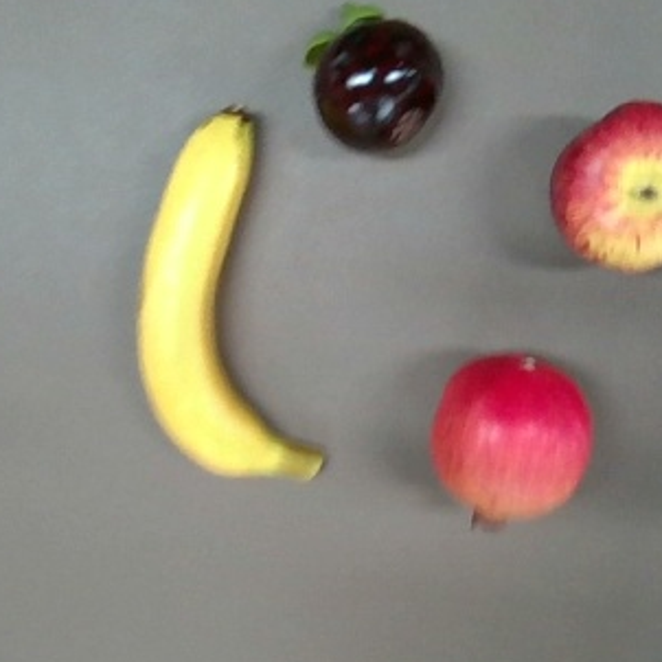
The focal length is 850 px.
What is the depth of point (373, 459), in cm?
46.8
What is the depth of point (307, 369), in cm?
46.1
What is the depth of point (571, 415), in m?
0.393
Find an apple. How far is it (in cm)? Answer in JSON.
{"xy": [634, 185], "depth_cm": 36.3}
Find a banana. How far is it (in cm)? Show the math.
Location: (200, 408)
Edge pixels: (178, 157), (244, 474)
Size in pixels = √((244 - 178)² + (474 - 157)²) = 324 px
Actual size ≈ 16.4 cm
Depth = focal length × actual size / size in pixels = 850 × 16.4 / 324 = 43.0 cm
